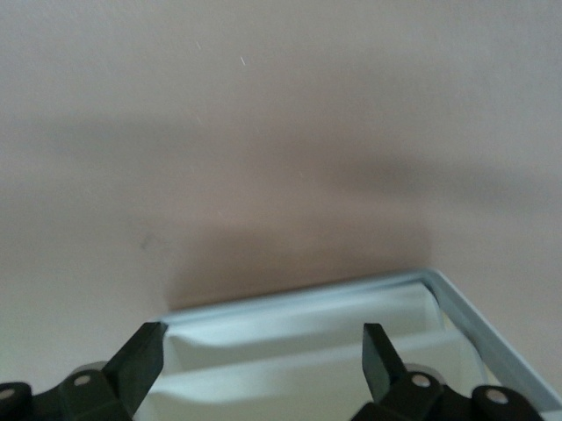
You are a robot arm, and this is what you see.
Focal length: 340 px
Compute the depth of the surface at (424,339) in camera coordinates. Answer: approximately 25.6 centimetres
camera to the surface at (362,107) distance pls Answer: approximately 27.7 centimetres
What's farther from the viewpoint: the surface at (101,104) or the surface at (543,320)? Answer: the surface at (543,320)
Camera distance of the surface at (482,360)? Answer: approximately 24.2 centimetres
Which of the surface at (468,182) and the surface at (39,378) is at the greater distance from the camera? Answer: the surface at (39,378)
Any idea how far the surface at (39,378) is from the surface at (424,339)? Answer: approximately 40.5 centimetres
How far apart are the surface at (362,107) and the surface at (468,182) in real space, point to point? Answer: approximately 11.8 centimetres
